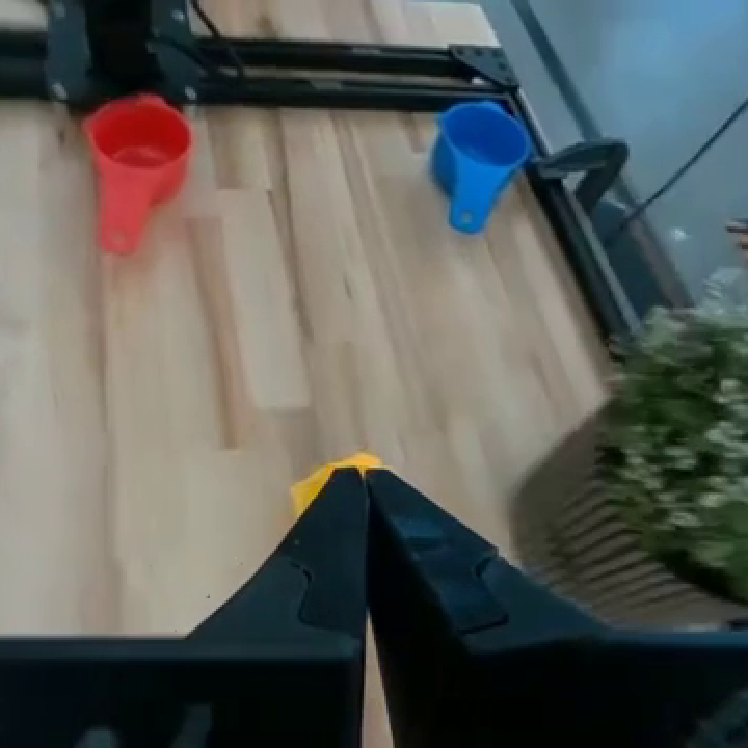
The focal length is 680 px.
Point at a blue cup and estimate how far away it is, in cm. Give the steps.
Pixel: (483, 144)
Edge pixels: (437, 140), (506, 186)
Apparent size = sqrt((506 - 437)^2 + (186 - 140)^2) = 83 px
Physical size ≈ 7.2 cm
Distance = focal length * physical size / apparent size = 680 * 7.2 / 83 = 59.0 cm
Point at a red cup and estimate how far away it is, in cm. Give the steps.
Pixel: (140, 142)
Edge pixels: (98, 178), (185, 167)
Apparent size = sqrt((185 - 98)^2 + (178 - 167)^2) = 88 px
Physical size ≈ 6.4 cm
Distance = focal length * physical size / apparent size = 680 * 6.4 / 88 = 49.5 cm
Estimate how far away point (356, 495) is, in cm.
9.3
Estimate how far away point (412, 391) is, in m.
0.49
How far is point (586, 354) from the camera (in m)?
0.54
